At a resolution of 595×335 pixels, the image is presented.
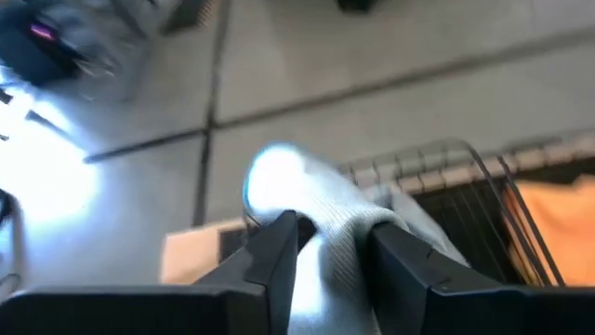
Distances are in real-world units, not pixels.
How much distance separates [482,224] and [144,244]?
1.620 meters

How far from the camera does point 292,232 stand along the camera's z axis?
0.283 feet

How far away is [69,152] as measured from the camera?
86.43 inches

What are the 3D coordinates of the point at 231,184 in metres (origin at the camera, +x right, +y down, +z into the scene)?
(-0.378, 0.078, 1.648)

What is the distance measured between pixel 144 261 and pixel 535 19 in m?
2.604

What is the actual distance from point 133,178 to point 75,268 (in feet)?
1.882

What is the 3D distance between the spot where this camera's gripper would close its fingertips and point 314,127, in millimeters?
1631

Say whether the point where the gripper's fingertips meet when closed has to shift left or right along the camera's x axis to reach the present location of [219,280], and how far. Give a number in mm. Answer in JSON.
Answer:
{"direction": "left", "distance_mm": 26}

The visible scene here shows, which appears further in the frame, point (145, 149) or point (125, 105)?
point (125, 105)

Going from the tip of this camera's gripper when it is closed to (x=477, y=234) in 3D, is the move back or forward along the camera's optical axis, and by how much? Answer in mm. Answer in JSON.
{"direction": "forward", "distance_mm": 306}

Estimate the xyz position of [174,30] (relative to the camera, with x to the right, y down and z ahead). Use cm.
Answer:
(-115.2, -128.2, 273.7)

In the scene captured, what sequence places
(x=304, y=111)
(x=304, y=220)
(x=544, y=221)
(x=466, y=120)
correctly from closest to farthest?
(x=304, y=220)
(x=544, y=221)
(x=466, y=120)
(x=304, y=111)

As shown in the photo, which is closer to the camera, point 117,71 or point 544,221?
point 544,221

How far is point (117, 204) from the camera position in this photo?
1790 mm

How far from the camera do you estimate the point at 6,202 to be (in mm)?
2005

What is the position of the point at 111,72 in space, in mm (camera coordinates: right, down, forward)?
(-1667, -866, 2631)

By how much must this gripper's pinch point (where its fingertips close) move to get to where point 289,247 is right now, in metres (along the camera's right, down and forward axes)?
(-0.013, 0.001, -0.029)

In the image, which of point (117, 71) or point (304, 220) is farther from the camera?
point (117, 71)

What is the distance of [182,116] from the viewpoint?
2.066 metres

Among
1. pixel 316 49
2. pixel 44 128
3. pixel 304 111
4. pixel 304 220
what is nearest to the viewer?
pixel 304 220

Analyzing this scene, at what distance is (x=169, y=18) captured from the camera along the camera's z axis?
2.880 meters

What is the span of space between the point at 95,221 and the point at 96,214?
5.2cm

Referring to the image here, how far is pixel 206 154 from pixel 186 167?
0.479 feet

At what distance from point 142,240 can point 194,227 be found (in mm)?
306

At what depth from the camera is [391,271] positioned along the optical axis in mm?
74

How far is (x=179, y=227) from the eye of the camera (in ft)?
5.209

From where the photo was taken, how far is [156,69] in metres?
2.469
